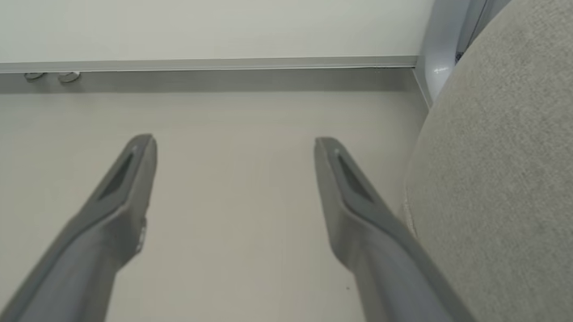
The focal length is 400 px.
The distance between the lens and the surface at <366, 54> is 57.5 cm.
In camera coordinates, the surface at <454, 256> has a depth of 27.6 cm.
From the surface at <412, 81> to the surface at <366, 54> it is 12.5 cm.
For the surface at <412, 81> versus the surface at <424, 144>, the deeper object is the surface at <412, 81>.
The depth of the surface at <29, 43> is 52.7 cm.
The distance between the lens and the surface at <238, 181> is 52.6 cm.
The estimated distance from the surface at <29, 43> to the surface at <238, 181> is 37.9 cm.
